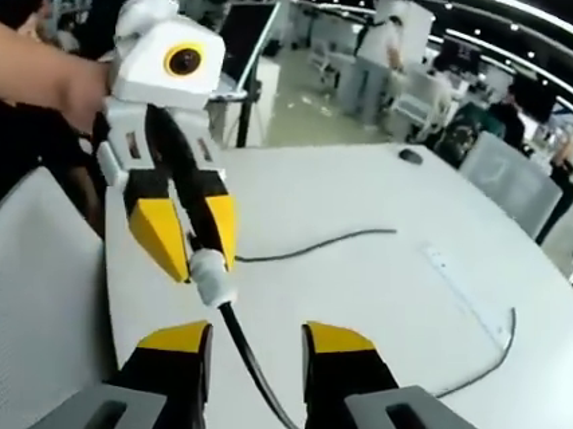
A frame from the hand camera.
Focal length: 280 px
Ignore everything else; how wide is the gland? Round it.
The width of the gland is 2 cm.

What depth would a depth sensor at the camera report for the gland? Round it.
The depth of the gland is 13 cm.

